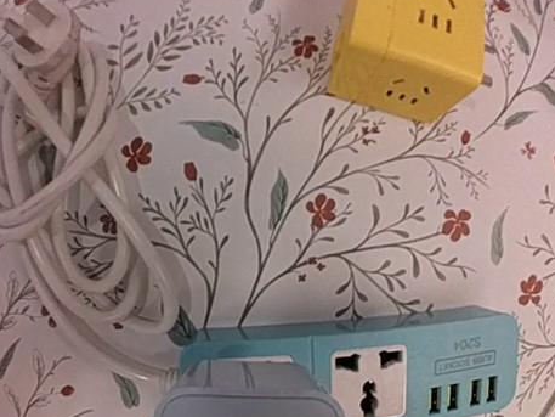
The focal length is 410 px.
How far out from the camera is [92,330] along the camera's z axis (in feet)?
0.614

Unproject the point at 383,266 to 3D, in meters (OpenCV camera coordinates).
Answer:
(0.053, 0.029, 0.201)

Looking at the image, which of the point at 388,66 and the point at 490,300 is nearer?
the point at 388,66

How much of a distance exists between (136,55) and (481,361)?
0.761ft

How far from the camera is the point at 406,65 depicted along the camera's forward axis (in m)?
0.157

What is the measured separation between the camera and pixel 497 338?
0.169m

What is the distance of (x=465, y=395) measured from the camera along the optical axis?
0.543 feet

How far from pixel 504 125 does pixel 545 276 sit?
90 mm

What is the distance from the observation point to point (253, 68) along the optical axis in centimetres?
20.8

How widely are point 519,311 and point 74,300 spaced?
23.1 centimetres

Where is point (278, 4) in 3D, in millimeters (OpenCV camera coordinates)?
(2, -114, 214)

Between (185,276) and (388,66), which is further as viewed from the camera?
(185,276)

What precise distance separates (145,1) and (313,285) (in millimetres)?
181

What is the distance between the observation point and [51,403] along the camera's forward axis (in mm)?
181

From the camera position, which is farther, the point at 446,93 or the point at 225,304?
the point at 225,304

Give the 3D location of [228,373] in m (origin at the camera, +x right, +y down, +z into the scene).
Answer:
(-0.011, 0.040, 0.095)

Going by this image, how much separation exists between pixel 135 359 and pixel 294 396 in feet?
0.437

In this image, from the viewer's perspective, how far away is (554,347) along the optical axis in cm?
20.2

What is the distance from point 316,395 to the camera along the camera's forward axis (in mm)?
83

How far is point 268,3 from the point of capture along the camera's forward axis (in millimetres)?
214

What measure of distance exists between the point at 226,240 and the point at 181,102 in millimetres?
74
